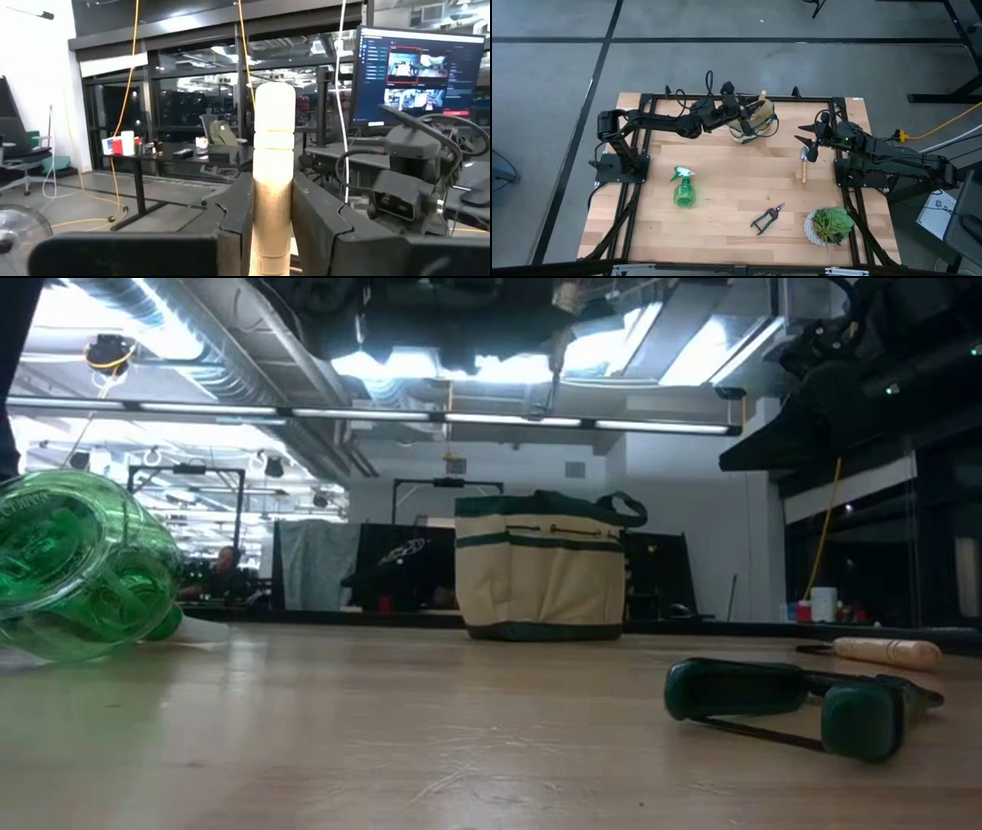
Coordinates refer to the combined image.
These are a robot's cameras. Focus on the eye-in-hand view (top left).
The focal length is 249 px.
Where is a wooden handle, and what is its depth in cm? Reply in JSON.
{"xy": [274, 176], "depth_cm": 9.9}
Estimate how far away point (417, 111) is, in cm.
100.8
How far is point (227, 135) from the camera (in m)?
2.948
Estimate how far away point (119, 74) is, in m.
4.221
